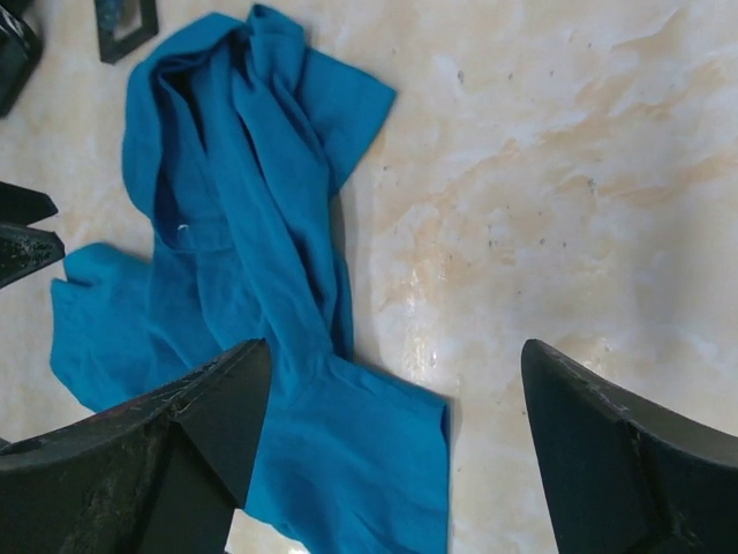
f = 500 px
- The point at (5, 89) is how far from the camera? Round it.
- Around 52 centimetres
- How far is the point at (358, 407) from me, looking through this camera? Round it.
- Around 28 centimetres
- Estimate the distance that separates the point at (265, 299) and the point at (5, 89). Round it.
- Around 44 centimetres
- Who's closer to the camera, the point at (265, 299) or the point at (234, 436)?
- The point at (234, 436)
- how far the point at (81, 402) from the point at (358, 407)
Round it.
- Around 30 centimetres
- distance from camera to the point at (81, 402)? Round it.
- Around 45 centimetres
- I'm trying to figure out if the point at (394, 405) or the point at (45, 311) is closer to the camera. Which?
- The point at (394, 405)
